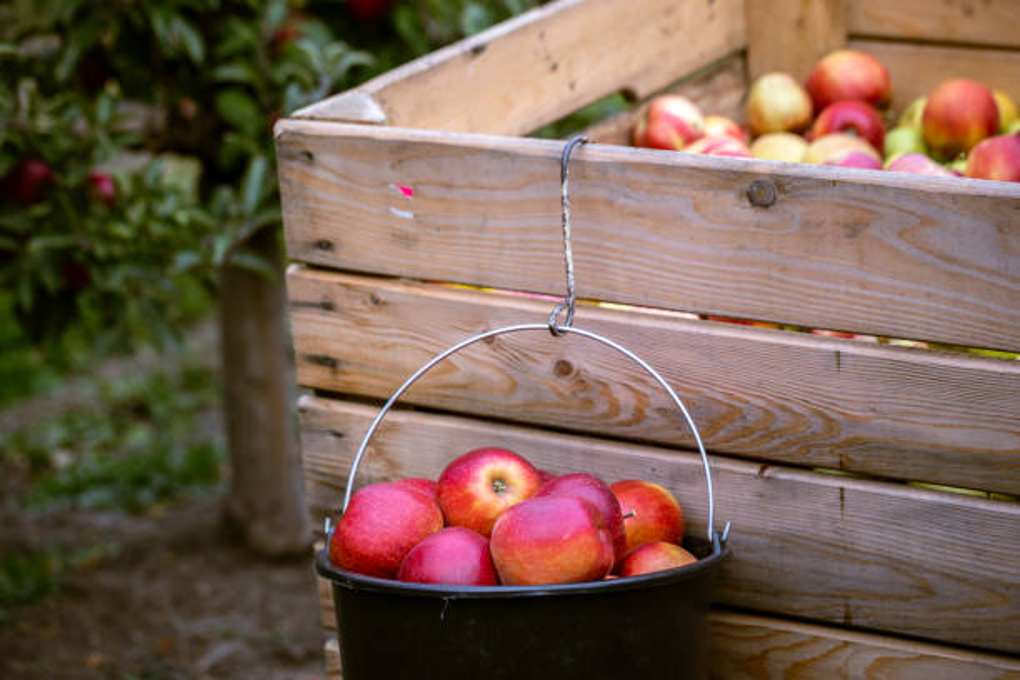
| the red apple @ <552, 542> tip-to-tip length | 82 mm |
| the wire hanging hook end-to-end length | 143 mm |
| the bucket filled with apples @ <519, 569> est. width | 272 mm |
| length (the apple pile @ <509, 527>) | 249 mm |
